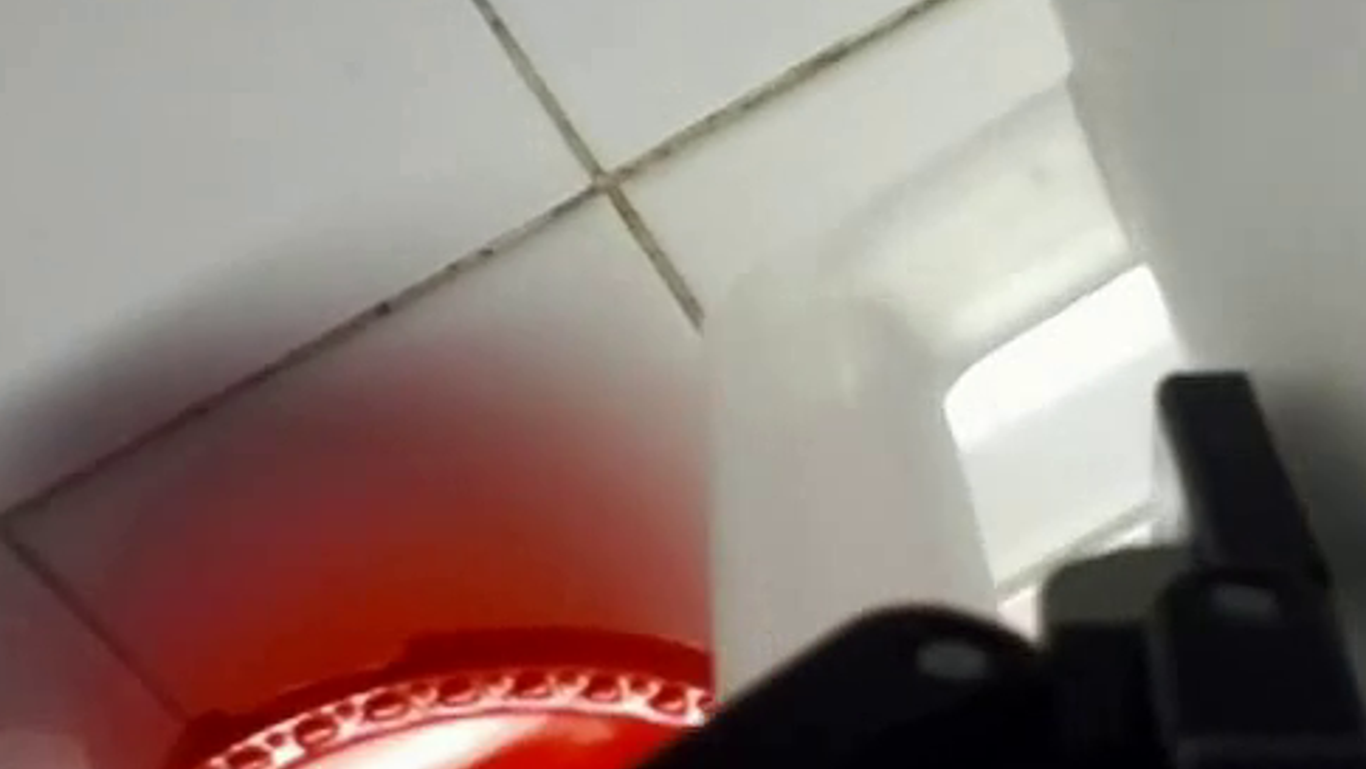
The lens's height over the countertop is 11.5 inches.
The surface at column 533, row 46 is 0.0 inches above the countertop.
